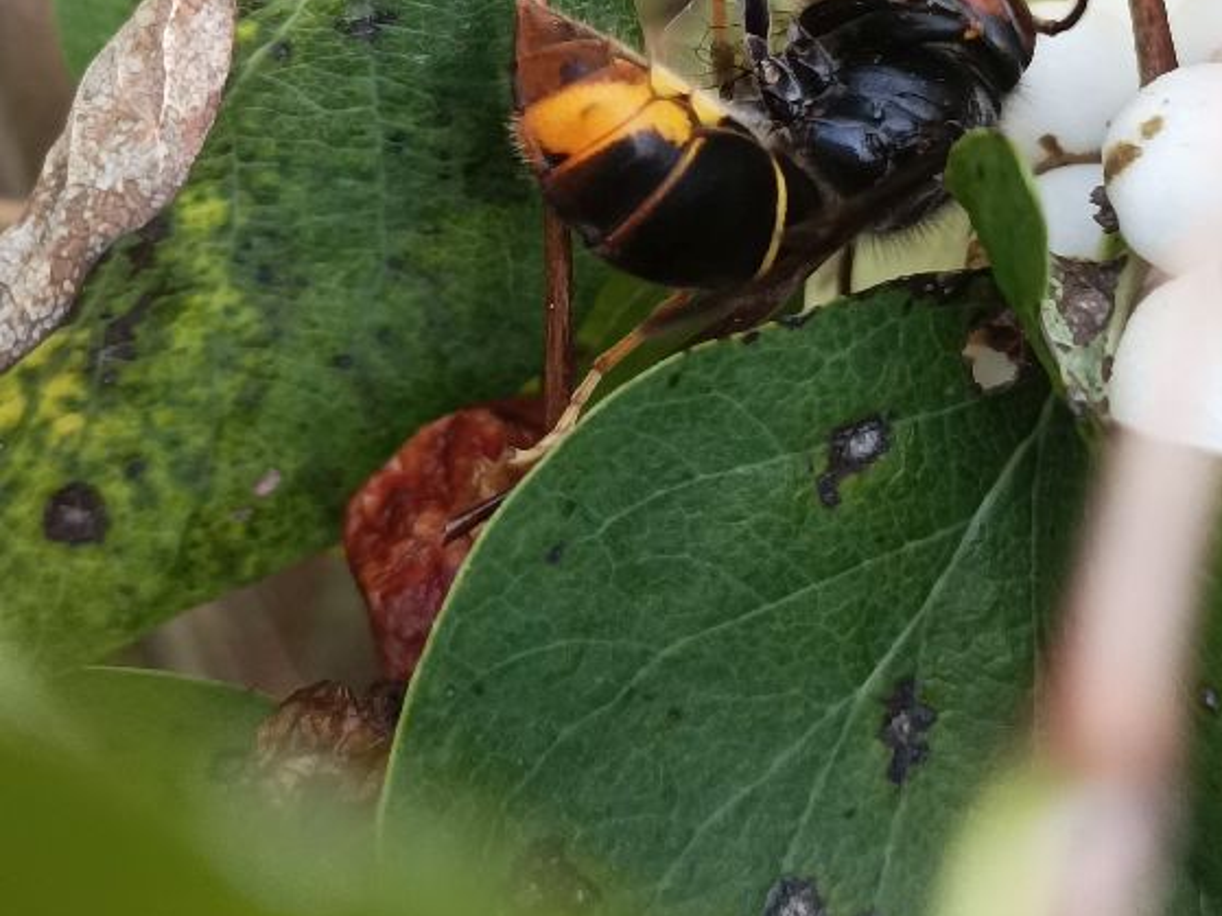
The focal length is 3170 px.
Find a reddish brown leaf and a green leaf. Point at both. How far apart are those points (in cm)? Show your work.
Reddish brown leaf: pixel (423, 519), depth ~ 13.6 cm
Green leaf: pixel (759, 641), depth ~ 12.3 cm
Gap across the image ~ 1.5 cm
Depth gap = 13.6 - 12.3 = 1.3 cm
Straight-line distance = sqrt(gap across the image**2 + depth gap**2) = sqrt(1.5**2 + 1.3**2) = 2.0 cm
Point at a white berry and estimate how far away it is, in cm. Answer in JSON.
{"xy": [1218, 383], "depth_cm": 12.0}
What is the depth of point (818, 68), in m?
0.148
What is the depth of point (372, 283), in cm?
13.5
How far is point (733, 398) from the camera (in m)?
0.124
